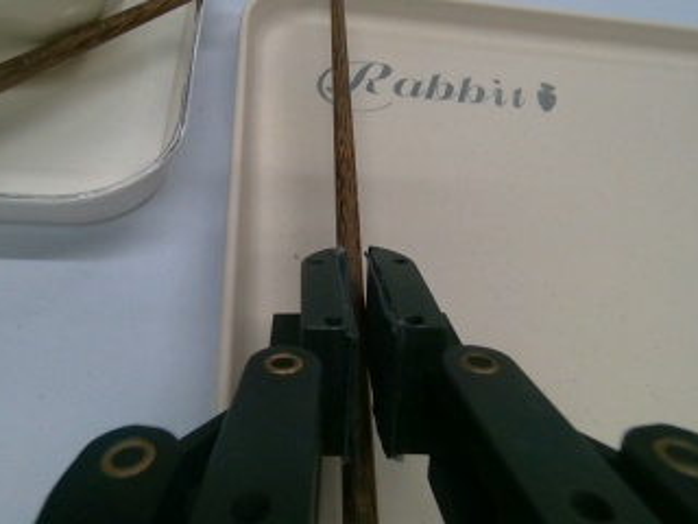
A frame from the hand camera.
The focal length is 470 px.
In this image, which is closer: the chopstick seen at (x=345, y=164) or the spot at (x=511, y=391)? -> The spot at (x=511, y=391) is the nearer one.
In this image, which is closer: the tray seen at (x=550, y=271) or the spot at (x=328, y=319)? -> The spot at (x=328, y=319) is the nearer one.
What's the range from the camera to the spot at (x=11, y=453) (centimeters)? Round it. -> Approximately 9 cm.
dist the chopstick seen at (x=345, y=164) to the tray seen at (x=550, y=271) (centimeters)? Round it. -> My estimate is 7 cm.
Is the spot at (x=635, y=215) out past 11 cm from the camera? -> Yes.
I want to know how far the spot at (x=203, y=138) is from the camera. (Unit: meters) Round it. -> The spot at (x=203, y=138) sits about 0.15 m away.
